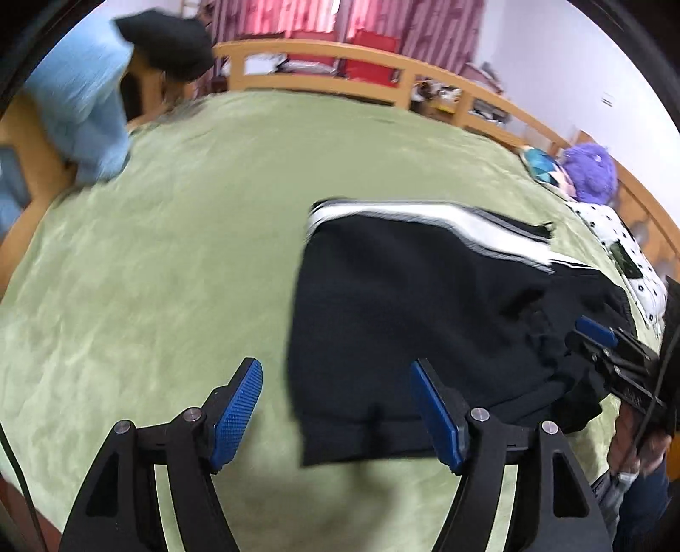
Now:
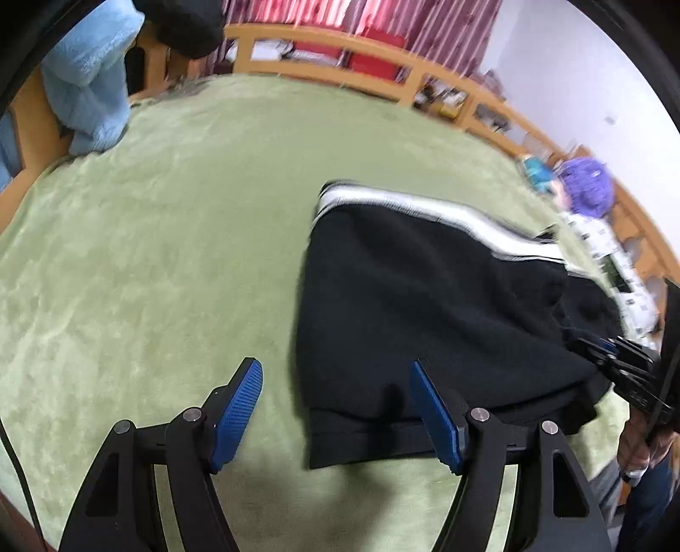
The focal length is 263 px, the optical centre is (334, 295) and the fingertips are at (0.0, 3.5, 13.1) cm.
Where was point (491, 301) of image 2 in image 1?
[482, 300]
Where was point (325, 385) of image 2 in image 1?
[319, 390]
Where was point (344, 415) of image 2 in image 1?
[336, 417]
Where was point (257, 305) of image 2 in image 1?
[257, 322]
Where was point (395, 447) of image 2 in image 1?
[381, 449]
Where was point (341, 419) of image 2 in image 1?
[334, 421]
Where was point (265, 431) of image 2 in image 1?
[265, 435]
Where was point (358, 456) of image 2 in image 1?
[347, 456]
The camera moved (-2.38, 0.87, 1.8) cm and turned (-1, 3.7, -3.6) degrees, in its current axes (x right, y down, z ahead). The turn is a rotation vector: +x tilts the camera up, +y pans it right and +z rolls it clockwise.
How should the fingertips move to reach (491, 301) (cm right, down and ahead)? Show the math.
Same point in image 1: (482, 300)
Lens distortion: too large to triangulate
Depth ≈ 19.4 cm
Right of the camera ≈ 13.3 cm
Down from the camera ≈ 0.5 cm
From the fingertips = (right, down, depth) − fingertips = (13.3, 0.5, 19.4) − (0.0, 3.5, 13.1) = (13.3, -3.0, 6.3) cm
Would the fingertips close on that exact spot? no
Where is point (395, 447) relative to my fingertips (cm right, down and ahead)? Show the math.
Same point in image 1: (381, 449)
Lens distortion: too large to triangulate
Depth ≈ 14.0 cm
Right of the camera ≈ 3.8 cm
Down from the camera ≈ 9.5 cm
From the fingertips = (right, down, depth) − fingertips = (3.8, 9.5, 14.0) − (0.0, 3.5, 13.1) = (3.8, 6.0, 0.9) cm
Would the fingertips close on that exact spot? no
